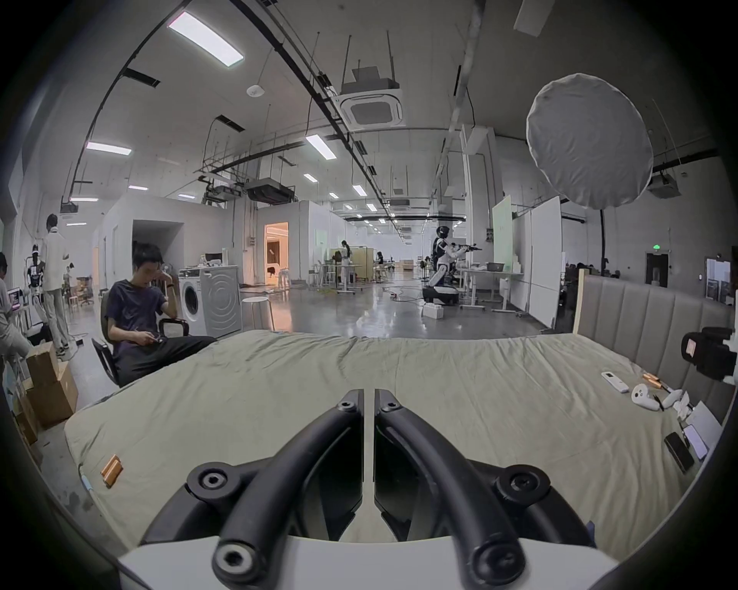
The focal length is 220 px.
- depth at point (280, 284): 6.36 m.
- depth at point (335, 230): 7.65 m.
- depth at point (276, 228): 7.16 m.
- depth at point (485, 255): 5.20 m.
- depth at point (241, 408): 0.48 m.
- depth at point (361, 115): 2.70 m.
- distance from point (485, 255) to point (285, 345): 5.63 m.
